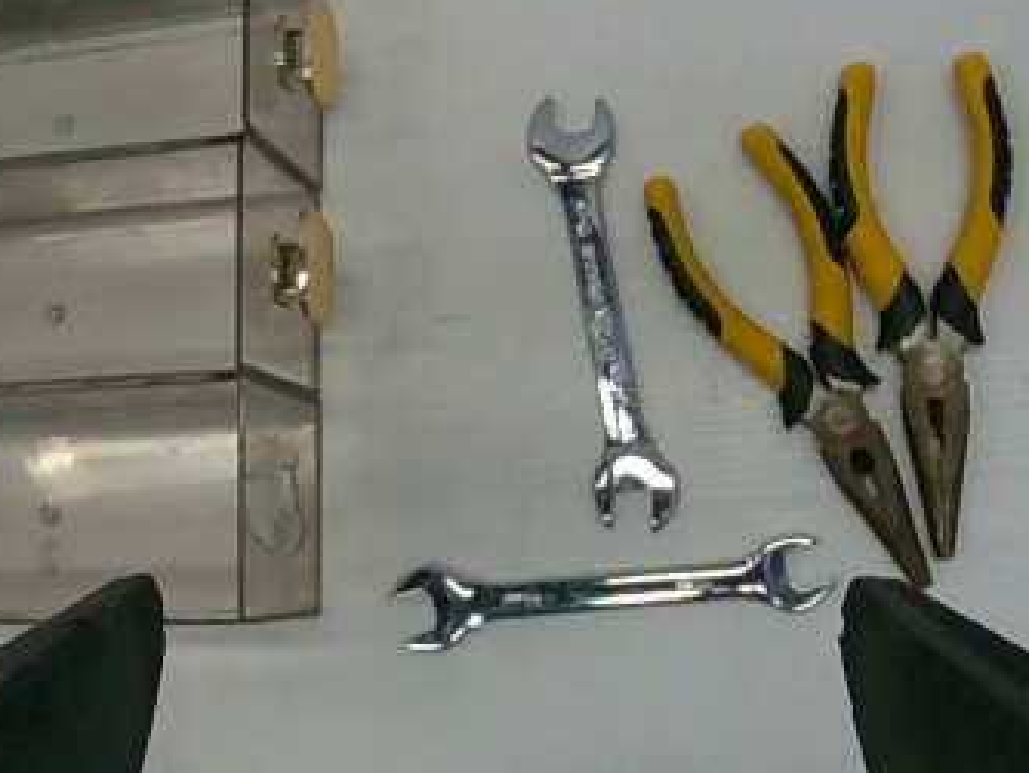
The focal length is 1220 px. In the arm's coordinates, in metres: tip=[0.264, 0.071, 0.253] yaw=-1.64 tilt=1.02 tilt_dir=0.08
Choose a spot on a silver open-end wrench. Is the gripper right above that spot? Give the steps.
Silver open-end wrench: at (596, 303)
Where the gripper would land: (686, 613)
Gap right in the picture ~ -0.027 m
Gap up in the picture ~ 0.105 m
Picture right, in the arm's axes = (cos(yaw), sin(yaw)) = (cos(-1.64), sin(-1.64)) = (-0.069, -0.998)
Picture up, in the arm's axes = (-sin(yaw), cos(yaw)) = (0.998, -0.069)
Move = gap right * picture right + gap up * picture up = -0.027 * (-0.069, -0.998) + 0.105 * (0.998, -0.069) = (0.107, 0.020) m
Goal = tip + move = (0.264, 0.071) + (0.107, 0.020) = (0.371, 0.091) m
Length of the move = sqrt(0.107**2 + 0.020**2) = 0.109 m
Lined up (within 0.02 m)? 0.109 >= 0.02, so no
